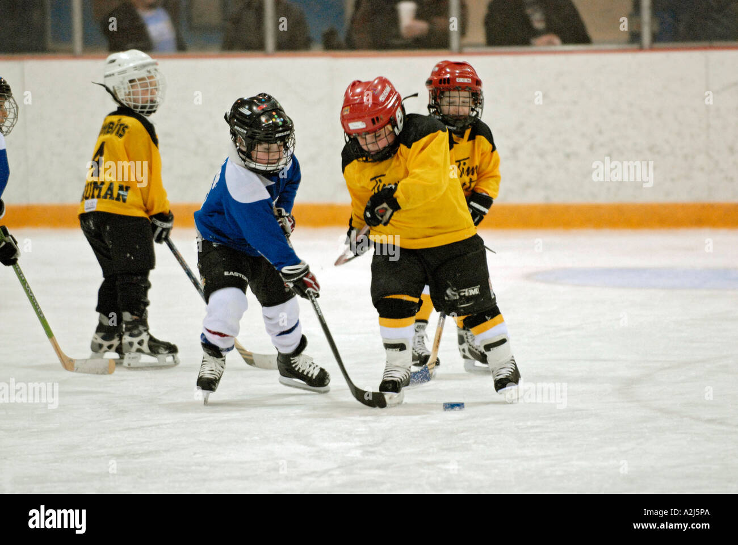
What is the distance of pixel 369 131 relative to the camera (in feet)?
19.9

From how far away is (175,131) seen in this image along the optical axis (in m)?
18.3

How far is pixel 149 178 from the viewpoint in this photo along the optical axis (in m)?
8.05

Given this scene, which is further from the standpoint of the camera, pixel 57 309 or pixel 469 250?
pixel 57 309

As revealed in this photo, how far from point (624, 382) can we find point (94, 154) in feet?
8.57

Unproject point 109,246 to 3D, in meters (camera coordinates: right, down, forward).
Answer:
(-1.05, -0.11, 8.07)

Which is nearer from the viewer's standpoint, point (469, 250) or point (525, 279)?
point (469, 250)

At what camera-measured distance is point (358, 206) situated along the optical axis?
666 centimetres

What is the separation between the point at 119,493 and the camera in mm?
4562

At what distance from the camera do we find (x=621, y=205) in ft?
58.3

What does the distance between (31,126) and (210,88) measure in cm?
167

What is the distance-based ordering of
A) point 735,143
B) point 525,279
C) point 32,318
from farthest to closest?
1. point 735,143
2. point 525,279
3. point 32,318

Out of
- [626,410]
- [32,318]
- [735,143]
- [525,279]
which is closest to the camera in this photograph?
[626,410]

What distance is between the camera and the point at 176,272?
13414mm

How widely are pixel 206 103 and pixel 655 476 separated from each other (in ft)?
45.7

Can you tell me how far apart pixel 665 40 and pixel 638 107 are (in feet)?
2.16

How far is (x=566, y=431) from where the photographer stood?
5.63m

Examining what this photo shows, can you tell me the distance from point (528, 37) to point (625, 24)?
0.90 m

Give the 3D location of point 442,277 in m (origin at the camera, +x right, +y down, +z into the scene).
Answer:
(0.24, 0.02, 6.47)

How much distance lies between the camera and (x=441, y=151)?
243 inches

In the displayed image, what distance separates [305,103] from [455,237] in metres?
12.0

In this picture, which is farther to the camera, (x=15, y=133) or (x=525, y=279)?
(x=15, y=133)

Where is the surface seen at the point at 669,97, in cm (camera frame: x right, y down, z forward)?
(265, -155, 1766)
